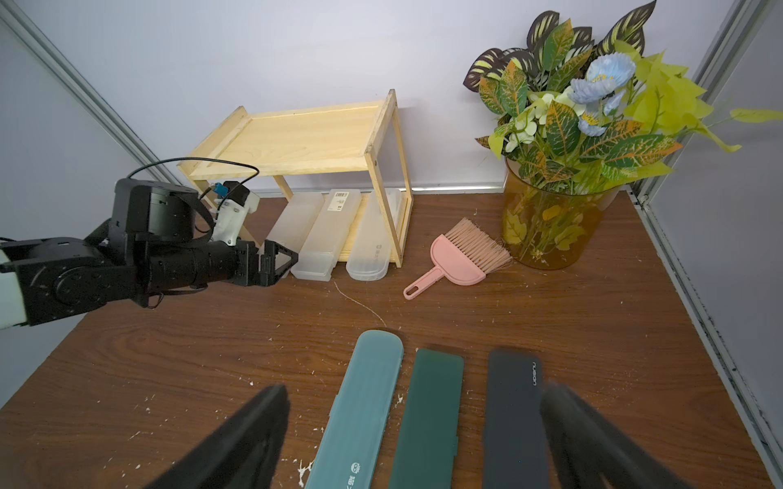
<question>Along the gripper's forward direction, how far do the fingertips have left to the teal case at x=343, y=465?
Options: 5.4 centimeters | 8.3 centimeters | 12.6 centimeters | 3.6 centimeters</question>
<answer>12.6 centimeters</answer>
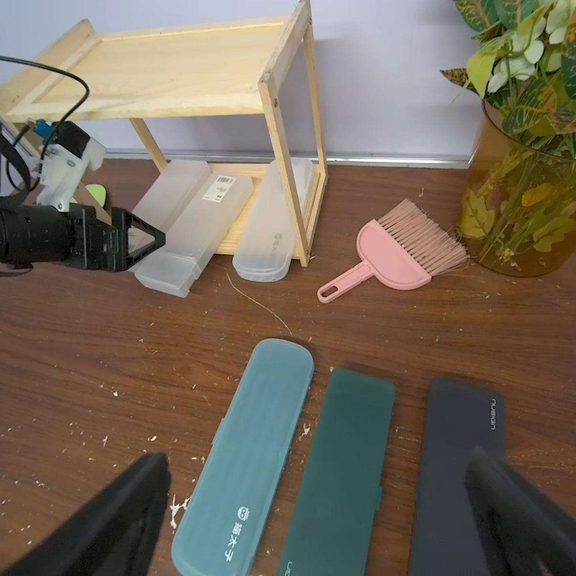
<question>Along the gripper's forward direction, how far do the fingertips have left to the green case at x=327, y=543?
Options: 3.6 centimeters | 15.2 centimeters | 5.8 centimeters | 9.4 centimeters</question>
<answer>9.4 centimeters</answer>
